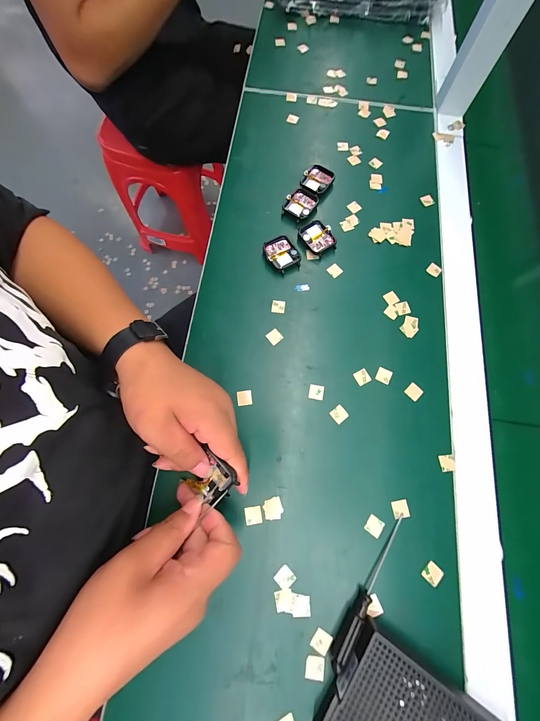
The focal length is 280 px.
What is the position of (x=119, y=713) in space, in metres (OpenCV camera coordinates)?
(-0.119, 0.283, 0.246)

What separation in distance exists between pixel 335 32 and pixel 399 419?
0.680 meters

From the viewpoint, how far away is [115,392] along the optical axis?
0.879ft

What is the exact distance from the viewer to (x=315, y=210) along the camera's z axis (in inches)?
14.36

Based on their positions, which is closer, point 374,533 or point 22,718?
point 22,718

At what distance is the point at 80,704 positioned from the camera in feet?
0.599

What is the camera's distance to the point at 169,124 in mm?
656

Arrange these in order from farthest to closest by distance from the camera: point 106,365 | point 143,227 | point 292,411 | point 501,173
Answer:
1. point 143,227
2. point 501,173
3. point 292,411
4. point 106,365

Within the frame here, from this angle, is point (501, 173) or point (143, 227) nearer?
point (501, 173)

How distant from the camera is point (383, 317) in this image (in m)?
0.327

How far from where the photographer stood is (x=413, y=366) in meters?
0.310

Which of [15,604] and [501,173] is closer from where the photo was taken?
[15,604]

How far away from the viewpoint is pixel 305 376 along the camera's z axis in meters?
0.312

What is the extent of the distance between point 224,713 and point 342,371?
30.9 cm

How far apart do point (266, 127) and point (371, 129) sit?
0.529ft

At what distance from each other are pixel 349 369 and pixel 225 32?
853mm

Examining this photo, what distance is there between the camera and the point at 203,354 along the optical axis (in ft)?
1.050

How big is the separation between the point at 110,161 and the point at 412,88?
2.718 ft

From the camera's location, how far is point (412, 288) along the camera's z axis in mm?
335

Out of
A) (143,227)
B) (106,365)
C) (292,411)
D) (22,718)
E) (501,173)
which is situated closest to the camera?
(22,718)

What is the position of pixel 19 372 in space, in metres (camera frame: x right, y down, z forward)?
(-0.165, 0.007, 0.195)

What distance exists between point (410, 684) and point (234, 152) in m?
0.608

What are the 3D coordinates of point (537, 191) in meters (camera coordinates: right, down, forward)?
(1.141, -0.722, 1.102)
